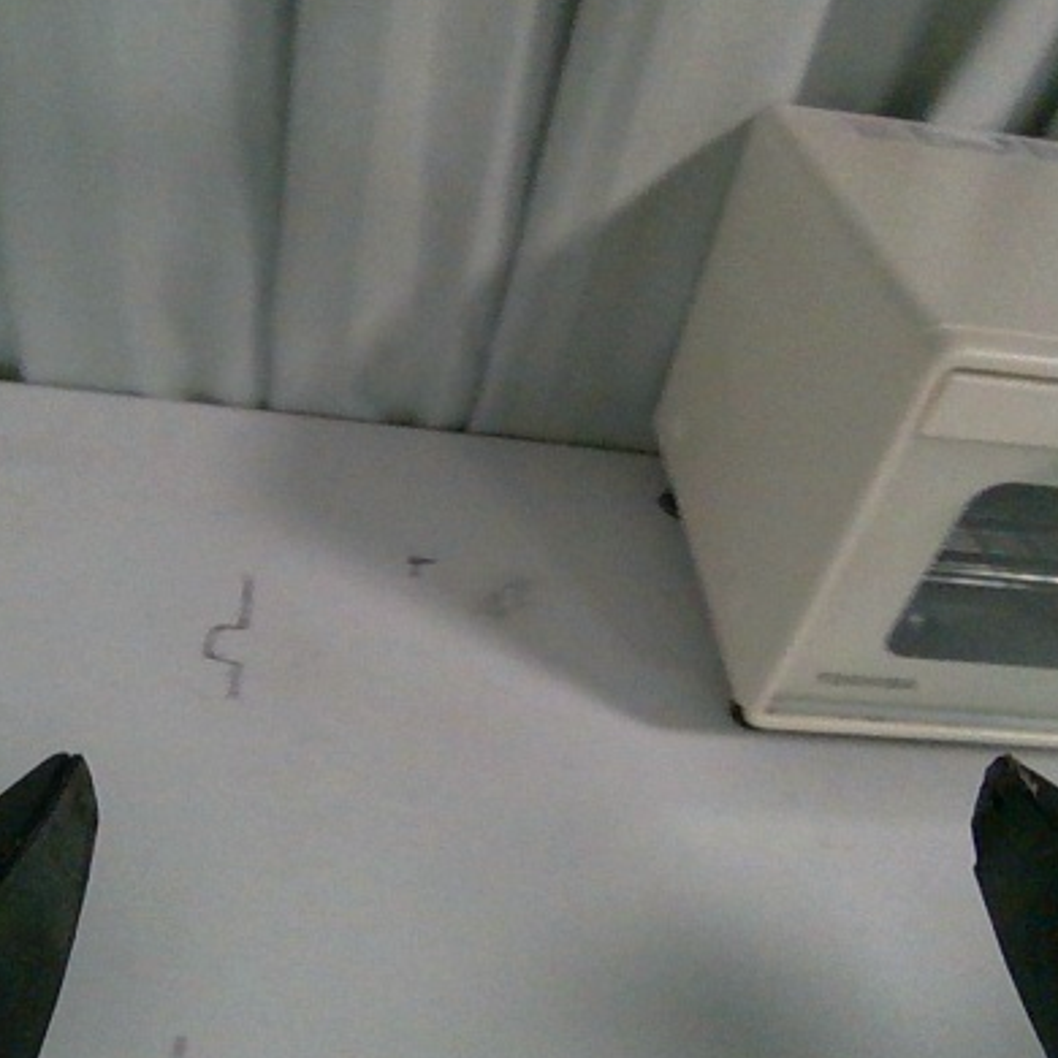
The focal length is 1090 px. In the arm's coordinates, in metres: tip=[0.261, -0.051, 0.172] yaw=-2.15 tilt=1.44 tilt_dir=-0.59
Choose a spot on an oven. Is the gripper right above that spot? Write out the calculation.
Oven: pixel (988, 440)
Spot straight below the gripper: below the picture
Gap right in the picture ~ 0.180 m
Gap up in the picture ~ 0.217 m
Picture right, in the arm's axes = (cos(yaw), sin(yaw)) = (cos(-2.15), sin(-2.15)) = (-0.547, -0.837)
Picture up, in the arm's axes = (-sin(yaw), cos(yaw)) = (0.837, -0.547)
Move = gap right * picture right + gap up * picture up = 0.180 * (-0.547, -0.837) + 0.217 * (0.837, -0.547) = (0.083, -0.269) m
New position = tip + move = (0.261, -0.051) + (0.083, -0.269) = (0.344, -0.320) m
Length of the move = sqrt(0.083**2 + (-0.269)**2) = 0.282 m
Lined up (within 0.02 m)? 0.282 >= 0.02, so no
